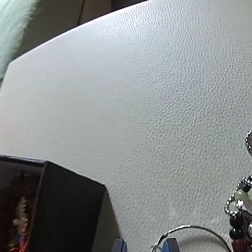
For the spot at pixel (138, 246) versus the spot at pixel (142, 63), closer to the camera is the spot at pixel (138, 246).
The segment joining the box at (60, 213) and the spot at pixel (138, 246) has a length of 51mm.
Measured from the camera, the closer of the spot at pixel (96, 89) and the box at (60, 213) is the box at (60, 213).
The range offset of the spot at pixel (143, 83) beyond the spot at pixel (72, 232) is 54mm.
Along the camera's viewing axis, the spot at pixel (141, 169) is 150mm out.
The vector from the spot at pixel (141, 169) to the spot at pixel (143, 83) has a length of 67mm.
